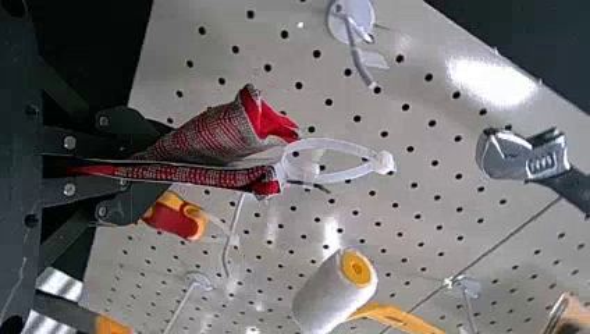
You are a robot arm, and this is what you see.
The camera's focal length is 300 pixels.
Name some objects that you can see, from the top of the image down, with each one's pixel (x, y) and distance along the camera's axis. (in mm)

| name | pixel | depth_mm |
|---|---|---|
| white pegboard hook | [351, 22] | 224 |
| silver adjustable wrench | [543, 159] | 176 |
| yellow handled tool | [170, 213] | 230 |
| white pegboard hook | [196, 279] | 395 |
| white paint roller | [345, 280] | 219 |
| white pegboard hook | [465, 287] | 367 |

